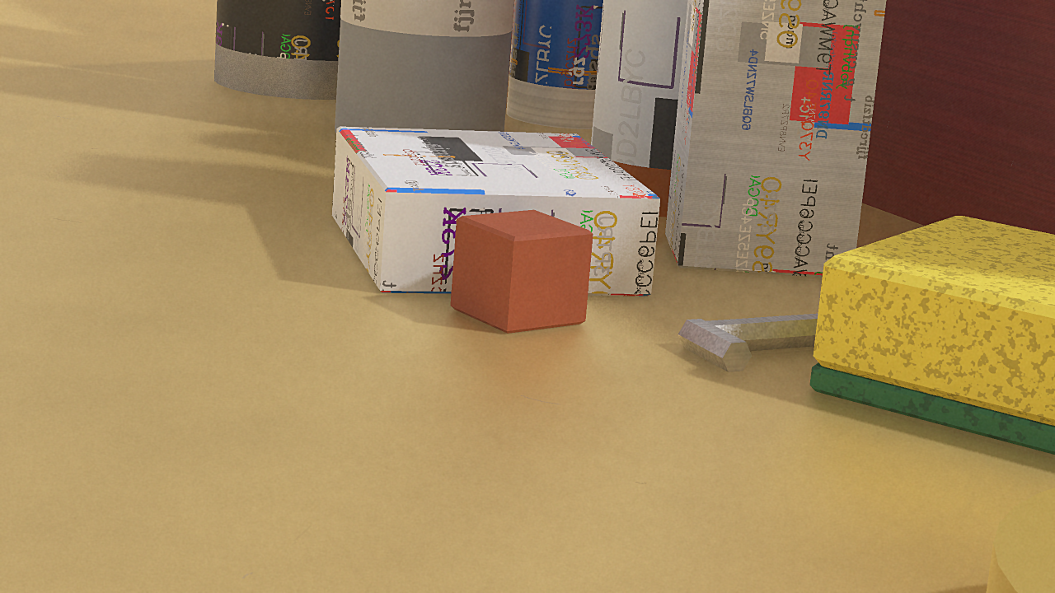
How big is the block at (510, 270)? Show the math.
Actual size: about 3.4 cm
Opposite edges: (453, 267), (588, 276)
Apparent size = sqrt((588 - 453)^2 + (276 - 267)^2) = 135 px
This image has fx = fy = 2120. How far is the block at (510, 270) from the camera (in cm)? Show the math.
Distance from the camera = focal length * actual size / apparent size = 2120 * 3.4 / 135 = 53.4 cm
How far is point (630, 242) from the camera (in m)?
0.553
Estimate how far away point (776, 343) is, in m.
0.517
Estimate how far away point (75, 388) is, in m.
0.448
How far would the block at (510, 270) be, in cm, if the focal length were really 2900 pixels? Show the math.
Distance from the camera = focal length * actual size / apparent size = 2900 * 3.4 / 135 = 73.0 cm
